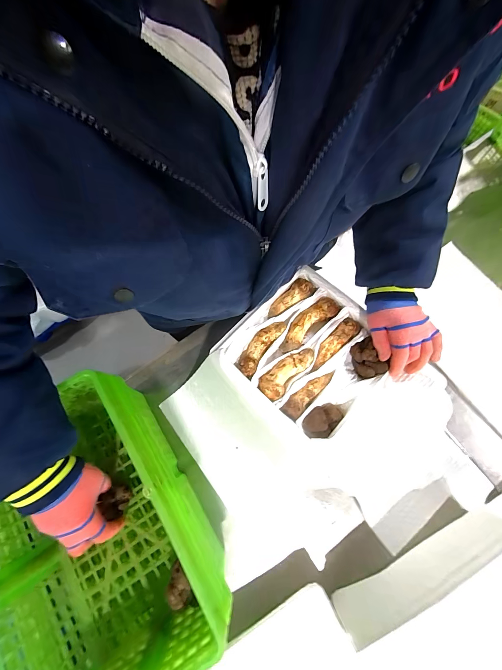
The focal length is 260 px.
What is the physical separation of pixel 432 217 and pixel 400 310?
12.0 centimetres

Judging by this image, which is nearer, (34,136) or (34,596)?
(34,136)

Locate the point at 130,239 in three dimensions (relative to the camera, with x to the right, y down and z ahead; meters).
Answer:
(-0.078, -0.061, 0.166)

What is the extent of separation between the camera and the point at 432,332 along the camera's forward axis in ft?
1.220

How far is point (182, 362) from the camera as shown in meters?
0.495

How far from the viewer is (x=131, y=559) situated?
13.34 inches

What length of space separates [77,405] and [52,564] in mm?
208

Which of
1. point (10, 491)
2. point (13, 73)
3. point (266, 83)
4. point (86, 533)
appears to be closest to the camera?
point (13, 73)

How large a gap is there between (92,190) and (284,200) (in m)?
0.120

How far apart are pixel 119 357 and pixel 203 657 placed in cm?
105.8

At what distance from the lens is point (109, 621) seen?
323 millimetres

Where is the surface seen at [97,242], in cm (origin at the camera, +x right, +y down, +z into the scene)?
(-9.4, -5.6, 15.6)

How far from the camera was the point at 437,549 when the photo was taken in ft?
1.192

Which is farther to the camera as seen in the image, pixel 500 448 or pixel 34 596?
pixel 500 448

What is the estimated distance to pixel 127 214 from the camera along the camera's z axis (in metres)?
0.158

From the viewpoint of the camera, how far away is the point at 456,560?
341mm

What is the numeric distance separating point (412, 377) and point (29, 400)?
499mm

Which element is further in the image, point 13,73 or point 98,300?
point 98,300

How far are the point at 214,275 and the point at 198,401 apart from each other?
295mm

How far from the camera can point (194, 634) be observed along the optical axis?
27.4 cm

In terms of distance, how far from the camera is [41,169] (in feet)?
0.415

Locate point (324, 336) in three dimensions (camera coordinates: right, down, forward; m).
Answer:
(0.119, 0.004, 0.421)

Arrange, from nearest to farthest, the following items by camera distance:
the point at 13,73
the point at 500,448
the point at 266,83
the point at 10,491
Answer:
the point at 13,73, the point at 266,83, the point at 10,491, the point at 500,448
